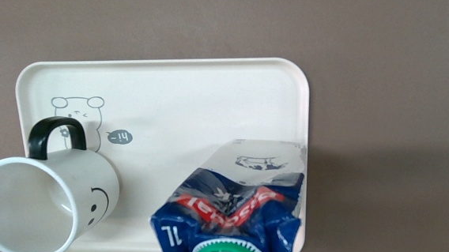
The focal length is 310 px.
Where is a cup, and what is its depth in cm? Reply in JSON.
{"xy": [57, 194], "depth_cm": 33.8}
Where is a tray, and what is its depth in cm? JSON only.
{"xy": [155, 116], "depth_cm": 32.9}
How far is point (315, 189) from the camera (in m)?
0.333
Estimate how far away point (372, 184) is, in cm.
32.7
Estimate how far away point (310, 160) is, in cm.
32.8
